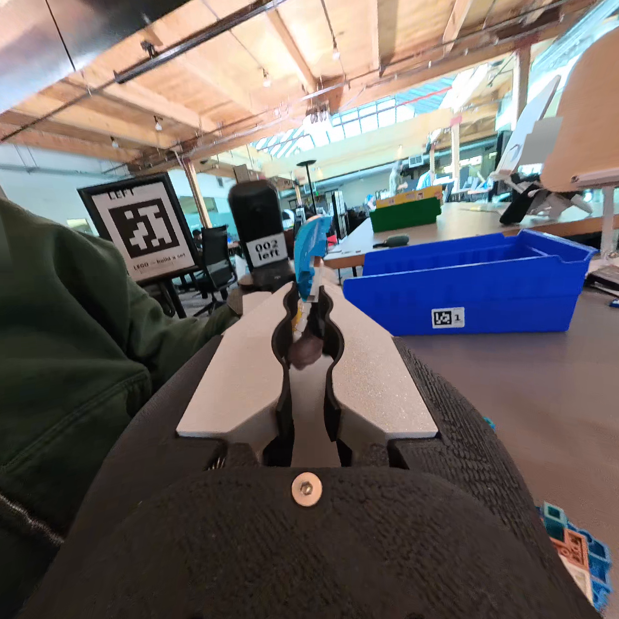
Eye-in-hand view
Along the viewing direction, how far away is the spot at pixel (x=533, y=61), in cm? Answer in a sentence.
The estimated depth of the spot at pixel (x=533, y=61) from the camera is 470.1 cm.

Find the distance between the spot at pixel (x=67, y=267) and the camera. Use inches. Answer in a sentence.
The spot at pixel (x=67, y=267) has a depth from the camera of 10.8 in.

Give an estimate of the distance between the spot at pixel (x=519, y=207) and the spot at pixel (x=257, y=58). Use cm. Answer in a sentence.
The actual distance between the spot at pixel (x=519, y=207) and the spot at pixel (x=257, y=58) is close to 524.2 cm.

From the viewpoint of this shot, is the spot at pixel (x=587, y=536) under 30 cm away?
yep

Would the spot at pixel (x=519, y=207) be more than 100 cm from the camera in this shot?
nope

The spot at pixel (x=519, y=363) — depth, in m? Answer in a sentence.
From the lens, the spot at pixel (x=519, y=363) is about 0.288 m away.

